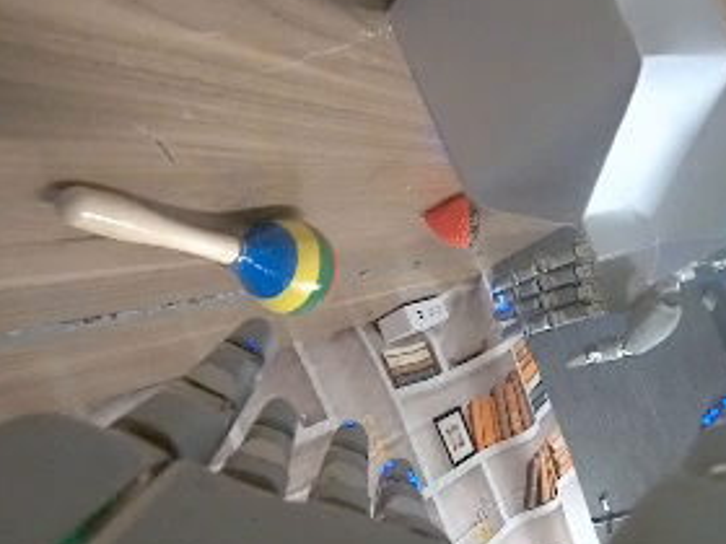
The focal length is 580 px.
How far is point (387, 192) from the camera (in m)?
0.416
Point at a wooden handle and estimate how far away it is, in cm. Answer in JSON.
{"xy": [99, 213], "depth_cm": 23.7}
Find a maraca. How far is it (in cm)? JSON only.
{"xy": [283, 262], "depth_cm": 33.6}
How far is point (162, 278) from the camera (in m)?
0.374
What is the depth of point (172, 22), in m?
0.178
